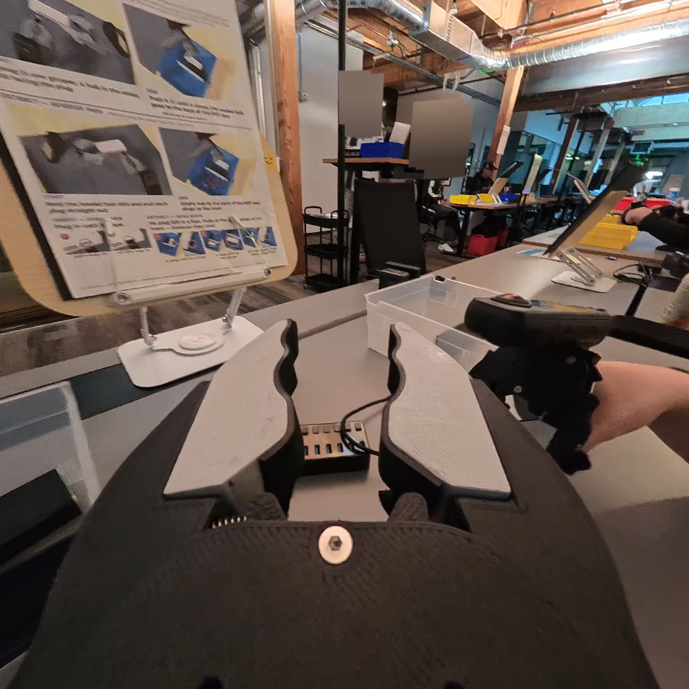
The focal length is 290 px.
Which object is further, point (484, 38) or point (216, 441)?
point (484, 38)

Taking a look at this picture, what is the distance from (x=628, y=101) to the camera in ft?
16.322

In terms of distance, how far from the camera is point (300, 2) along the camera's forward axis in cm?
289.3

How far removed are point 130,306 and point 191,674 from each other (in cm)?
40.7

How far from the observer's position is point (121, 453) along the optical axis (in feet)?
1.036

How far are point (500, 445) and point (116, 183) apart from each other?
1.504 feet

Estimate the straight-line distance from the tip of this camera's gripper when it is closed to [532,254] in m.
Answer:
1.708

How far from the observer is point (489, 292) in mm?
537

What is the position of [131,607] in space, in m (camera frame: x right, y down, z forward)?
(-0.032, 0.039, 0.043)

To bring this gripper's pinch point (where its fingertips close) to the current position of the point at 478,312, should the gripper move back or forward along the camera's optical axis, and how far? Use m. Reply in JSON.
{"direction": "forward", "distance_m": 0.050}

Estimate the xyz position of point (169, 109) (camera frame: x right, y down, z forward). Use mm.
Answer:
(-220, -297, 365)

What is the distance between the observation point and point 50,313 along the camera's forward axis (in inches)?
83.08

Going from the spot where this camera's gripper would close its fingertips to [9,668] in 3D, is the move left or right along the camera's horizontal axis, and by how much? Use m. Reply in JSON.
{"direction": "left", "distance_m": 0.202}

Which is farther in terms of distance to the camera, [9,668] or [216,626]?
[9,668]

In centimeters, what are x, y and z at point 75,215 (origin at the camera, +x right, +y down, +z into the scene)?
(-29.6, -14.2, 31.8)

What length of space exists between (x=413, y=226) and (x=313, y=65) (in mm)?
4920

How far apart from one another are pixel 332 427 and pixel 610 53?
702.9cm

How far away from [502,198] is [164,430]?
5396mm

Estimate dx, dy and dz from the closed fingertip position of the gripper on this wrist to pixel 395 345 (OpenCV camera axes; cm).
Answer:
(2.0, 1.0, -3.3)

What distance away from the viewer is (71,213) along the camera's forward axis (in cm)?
31.6

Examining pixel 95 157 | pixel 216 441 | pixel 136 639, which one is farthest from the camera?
pixel 95 157

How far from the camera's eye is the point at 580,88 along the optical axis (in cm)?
453.9

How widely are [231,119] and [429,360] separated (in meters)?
0.487

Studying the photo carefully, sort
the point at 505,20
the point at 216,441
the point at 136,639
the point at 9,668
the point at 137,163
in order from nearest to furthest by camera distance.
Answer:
1. the point at 136,639
2. the point at 216,441
3. the point at 9,668
4. the point at 137,163
5. the point at 505,20

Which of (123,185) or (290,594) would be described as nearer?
(290,594)

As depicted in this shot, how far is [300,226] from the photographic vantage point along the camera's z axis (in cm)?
308.7

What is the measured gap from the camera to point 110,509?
59 millimetres
